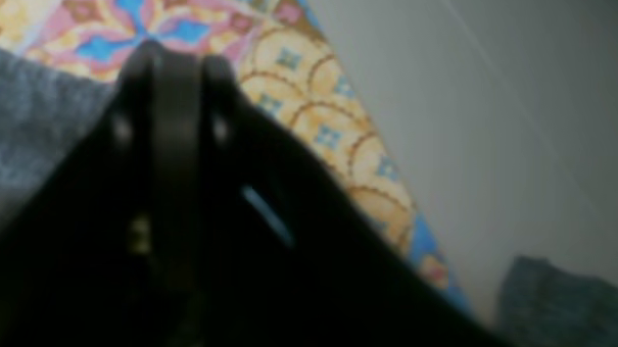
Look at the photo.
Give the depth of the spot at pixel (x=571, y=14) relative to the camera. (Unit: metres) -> Around 0.327 m.
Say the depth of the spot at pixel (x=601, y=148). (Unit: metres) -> About 0.290 m.
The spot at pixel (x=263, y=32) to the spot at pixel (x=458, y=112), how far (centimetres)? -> They're about 9.5 cm apart.
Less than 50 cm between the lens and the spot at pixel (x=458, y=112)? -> yes
